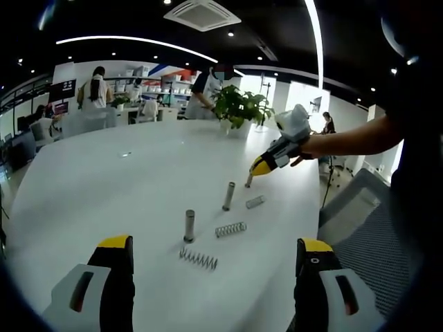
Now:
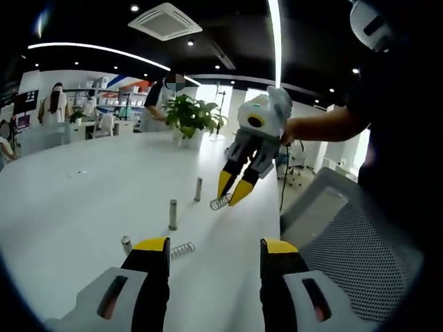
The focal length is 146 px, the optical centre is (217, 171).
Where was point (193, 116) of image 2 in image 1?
[241, 107]
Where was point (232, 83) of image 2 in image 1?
[276, 75]
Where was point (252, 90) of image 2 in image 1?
[296, 84]
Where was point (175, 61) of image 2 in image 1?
[216, 51]
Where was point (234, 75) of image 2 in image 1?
[277, 67]
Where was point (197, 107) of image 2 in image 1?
[246, 98]
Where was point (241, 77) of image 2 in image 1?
[284, 70]
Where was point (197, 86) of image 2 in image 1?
[241, 77]
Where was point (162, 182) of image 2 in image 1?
[213, 168]
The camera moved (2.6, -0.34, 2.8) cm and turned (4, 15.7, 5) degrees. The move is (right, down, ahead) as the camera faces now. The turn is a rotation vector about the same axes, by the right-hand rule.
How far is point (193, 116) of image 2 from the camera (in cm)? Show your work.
Same point in image 1: (241, 107)
Lens distortion: too large to triangulate
Depth ≈ 78.1 cm
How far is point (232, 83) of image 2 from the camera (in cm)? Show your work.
Same point in image 1: (276, 75)
Lens distortion: too large to triangulate
Depth ≈ 454.5 cm
